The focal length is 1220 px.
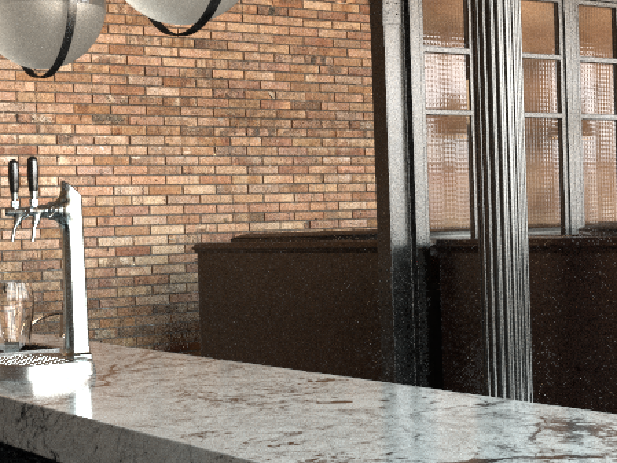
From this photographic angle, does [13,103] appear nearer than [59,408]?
No

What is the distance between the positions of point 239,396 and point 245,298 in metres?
4.64

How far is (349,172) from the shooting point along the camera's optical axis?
9858 millimetres

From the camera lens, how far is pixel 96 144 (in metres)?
8.54

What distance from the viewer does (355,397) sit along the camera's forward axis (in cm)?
240

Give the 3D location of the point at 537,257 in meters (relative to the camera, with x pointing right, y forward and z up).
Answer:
(0.97, 5.25, -0.11)

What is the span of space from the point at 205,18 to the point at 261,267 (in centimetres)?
449

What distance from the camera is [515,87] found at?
16.4 feet

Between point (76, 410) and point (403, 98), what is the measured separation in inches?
147

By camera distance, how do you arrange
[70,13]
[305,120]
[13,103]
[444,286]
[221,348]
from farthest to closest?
1. [305,120]
2. [13,103]
3. [221,348]
4. [444,286]
5. [70,13]

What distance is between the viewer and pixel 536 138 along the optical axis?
250 inches

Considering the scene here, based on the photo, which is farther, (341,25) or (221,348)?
(341,25)

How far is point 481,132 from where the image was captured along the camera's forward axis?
504 cm

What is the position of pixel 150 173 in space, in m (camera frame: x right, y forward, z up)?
(-1.15, 8.77, 0.42)

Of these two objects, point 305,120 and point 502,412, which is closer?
point 502,412

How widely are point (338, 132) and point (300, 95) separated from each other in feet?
1.53

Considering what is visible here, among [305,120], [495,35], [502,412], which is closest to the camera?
[502,412]

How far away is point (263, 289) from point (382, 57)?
5.84ft

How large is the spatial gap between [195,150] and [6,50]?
5918 mm

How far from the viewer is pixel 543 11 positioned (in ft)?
21.0

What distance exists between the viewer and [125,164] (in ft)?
28.4

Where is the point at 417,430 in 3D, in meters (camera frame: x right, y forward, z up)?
(0.18, 2.01, -0.33)

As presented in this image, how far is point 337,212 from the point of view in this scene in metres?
9.78
